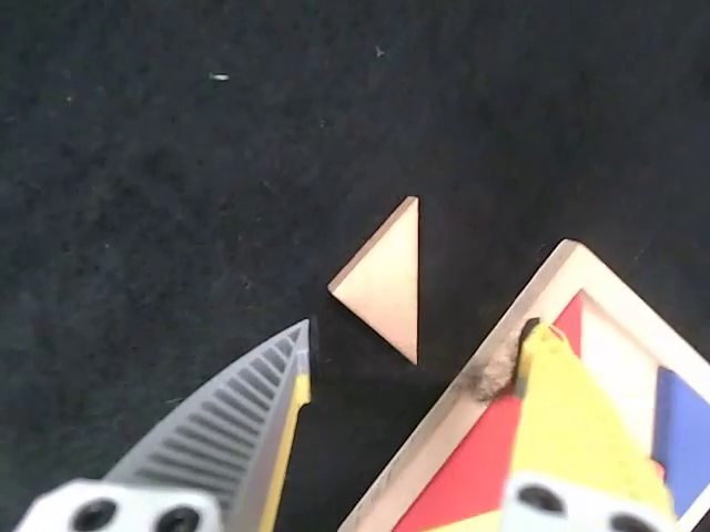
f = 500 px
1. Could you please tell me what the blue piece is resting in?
The blue piece is in the wooden tray.
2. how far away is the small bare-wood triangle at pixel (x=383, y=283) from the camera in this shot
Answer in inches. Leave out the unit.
5.7
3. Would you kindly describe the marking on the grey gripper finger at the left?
It has a row of parallel ridges or slots running along it.
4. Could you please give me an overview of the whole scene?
Two gripper fingers reach in from the bottom of the view over a dark surface. A plain wooden triangle lies loose between them and a wooden tray at the lower right, which holds colourful flat pieces.
